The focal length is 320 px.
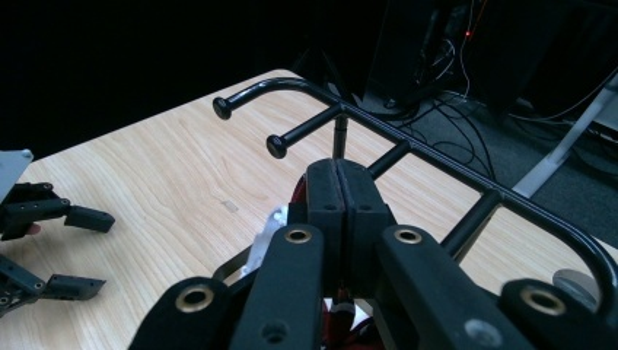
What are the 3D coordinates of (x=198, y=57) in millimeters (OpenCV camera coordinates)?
(-372, -398, 1073)

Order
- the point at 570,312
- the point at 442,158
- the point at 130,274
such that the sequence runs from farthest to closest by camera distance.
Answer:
1. the point at 130,274
2. the point at 442,158
3. the point at 570,312

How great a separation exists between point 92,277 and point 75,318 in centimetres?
3.9

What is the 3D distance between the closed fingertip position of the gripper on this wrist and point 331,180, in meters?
0.015

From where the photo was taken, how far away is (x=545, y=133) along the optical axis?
5.285 feet

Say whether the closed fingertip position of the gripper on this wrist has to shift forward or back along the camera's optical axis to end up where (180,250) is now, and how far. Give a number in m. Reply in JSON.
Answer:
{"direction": "forward", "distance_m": 0.213}

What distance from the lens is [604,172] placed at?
141.6 cm

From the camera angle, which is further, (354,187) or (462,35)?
(462,35)

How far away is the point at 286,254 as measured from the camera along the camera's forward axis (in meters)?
0.066

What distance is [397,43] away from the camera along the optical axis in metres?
1.478

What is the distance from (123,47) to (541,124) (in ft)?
6.261

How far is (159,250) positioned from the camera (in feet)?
1.064

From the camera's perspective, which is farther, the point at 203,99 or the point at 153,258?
the point at 203,99

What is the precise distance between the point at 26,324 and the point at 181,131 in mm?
279

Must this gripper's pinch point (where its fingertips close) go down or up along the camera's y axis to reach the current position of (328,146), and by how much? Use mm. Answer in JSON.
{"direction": "up", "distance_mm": 47}

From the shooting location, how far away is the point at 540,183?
130.4 cm

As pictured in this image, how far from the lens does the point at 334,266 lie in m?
0.083

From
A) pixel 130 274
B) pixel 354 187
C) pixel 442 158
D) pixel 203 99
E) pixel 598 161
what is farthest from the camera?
pixel 598 161

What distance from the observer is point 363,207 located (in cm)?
8.2

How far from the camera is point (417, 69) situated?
1.589 metres

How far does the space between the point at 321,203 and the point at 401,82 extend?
5.345 ft

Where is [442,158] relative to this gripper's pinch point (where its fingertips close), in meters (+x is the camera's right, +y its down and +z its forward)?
(0.054, -0.014, 0.035)

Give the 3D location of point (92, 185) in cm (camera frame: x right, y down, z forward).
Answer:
(-26.3, 1.4, 38.4)

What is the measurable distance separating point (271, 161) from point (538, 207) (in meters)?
0.334

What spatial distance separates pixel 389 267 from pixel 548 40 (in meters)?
1.481

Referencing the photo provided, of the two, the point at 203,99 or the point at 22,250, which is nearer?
the point at 22,250

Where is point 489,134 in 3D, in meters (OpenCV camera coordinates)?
(0.912, -0.201, 1.592)
